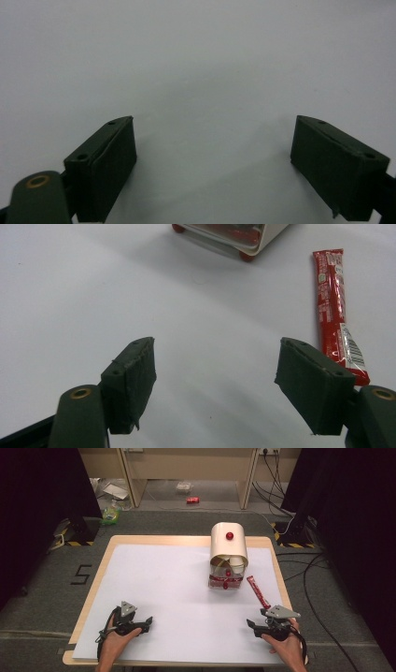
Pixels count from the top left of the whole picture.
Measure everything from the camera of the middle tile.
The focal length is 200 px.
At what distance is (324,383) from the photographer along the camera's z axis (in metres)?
0.07

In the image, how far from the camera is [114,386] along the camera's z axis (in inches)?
2.58

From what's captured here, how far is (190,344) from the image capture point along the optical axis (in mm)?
150

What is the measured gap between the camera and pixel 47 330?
0.16 m

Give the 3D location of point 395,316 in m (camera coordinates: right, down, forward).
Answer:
(0.163, -0.016, 0.166)

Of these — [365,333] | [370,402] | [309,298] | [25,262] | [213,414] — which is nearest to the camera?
[370,402]

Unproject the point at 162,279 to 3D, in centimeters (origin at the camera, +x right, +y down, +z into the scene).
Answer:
(-3.4, -5.3, 19.2)

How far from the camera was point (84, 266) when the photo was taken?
20.4 centimetres

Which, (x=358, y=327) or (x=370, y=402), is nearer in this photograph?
(x=370, y=402)

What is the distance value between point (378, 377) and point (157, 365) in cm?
15.0

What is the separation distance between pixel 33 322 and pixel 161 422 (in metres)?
0.13

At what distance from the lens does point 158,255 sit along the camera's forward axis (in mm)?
214

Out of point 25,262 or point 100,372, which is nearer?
point 100,372

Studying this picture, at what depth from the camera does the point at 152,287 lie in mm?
186

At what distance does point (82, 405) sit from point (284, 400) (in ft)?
0.37

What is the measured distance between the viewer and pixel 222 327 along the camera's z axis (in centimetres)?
15.9

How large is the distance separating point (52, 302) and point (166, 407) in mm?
140
